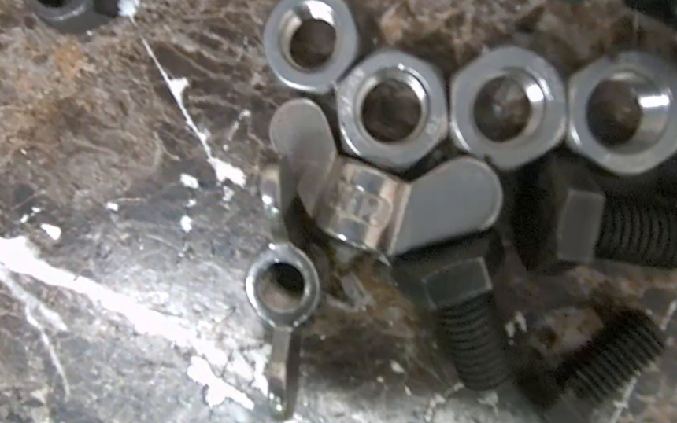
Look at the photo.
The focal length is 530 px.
Tell me which of the spot at (536, 228) and the spot at (479, 410) sits nearer to the lens.
Should be the spot at (536, 228).
Let me know whether the spot at (639, 354) is farther from the camera than 0.08 metres. True or false?
true
Estimate depth: the spot at (243, 178).
Estimated at 0.135 metres.
